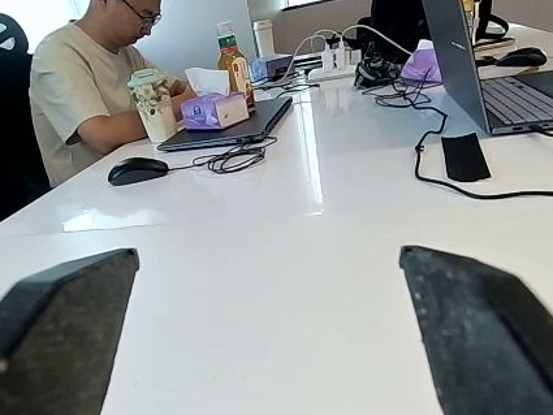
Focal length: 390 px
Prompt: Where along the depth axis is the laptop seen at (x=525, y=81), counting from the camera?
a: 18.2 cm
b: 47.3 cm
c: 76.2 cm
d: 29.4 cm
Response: c: 76.2 cm

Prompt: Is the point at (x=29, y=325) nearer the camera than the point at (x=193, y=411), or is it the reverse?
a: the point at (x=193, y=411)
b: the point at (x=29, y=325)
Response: b: the point at (x=29, y=325)

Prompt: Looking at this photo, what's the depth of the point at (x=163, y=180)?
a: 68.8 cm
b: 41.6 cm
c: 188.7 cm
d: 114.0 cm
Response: a: 68.8 cm

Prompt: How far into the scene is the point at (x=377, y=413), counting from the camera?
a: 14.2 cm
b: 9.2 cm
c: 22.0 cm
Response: c: 22.0 cm

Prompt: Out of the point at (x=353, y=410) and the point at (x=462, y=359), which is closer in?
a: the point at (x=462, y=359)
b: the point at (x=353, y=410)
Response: a: the point at (x=462, y=359)

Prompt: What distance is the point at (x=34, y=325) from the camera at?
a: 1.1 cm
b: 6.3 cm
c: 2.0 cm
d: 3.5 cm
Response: b: 6.3 cm

